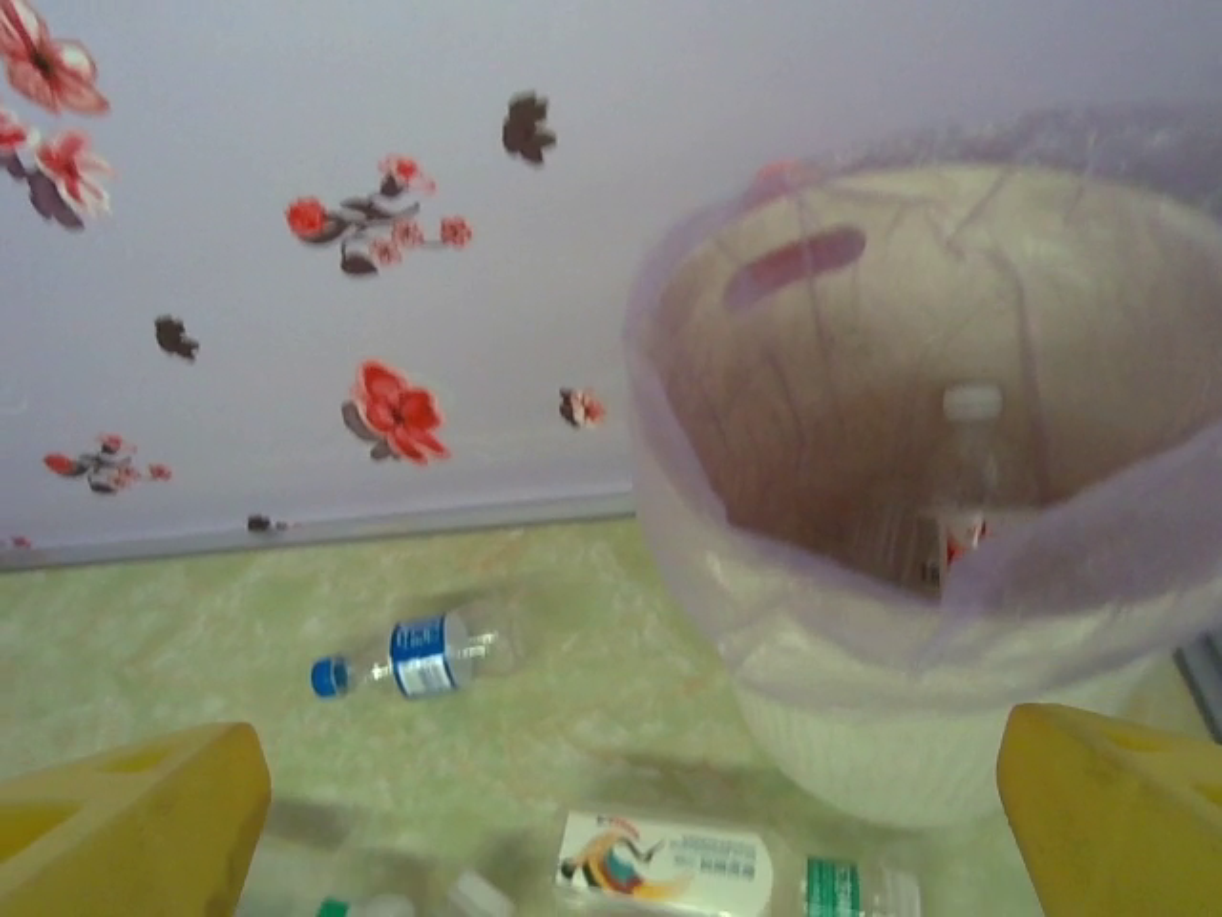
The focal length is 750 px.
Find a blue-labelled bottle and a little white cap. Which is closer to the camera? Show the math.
Blue-labelled bottle: pixel (430, 658), depth ~ 52.9 cm
Little white cap: pixel (969, 402), depth ~ 44.5 cm
Comparison: 44.5 < 52.9
Closer: little white cap
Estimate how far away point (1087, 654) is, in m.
0.218
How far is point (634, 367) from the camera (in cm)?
30.8
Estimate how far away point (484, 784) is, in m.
0.520
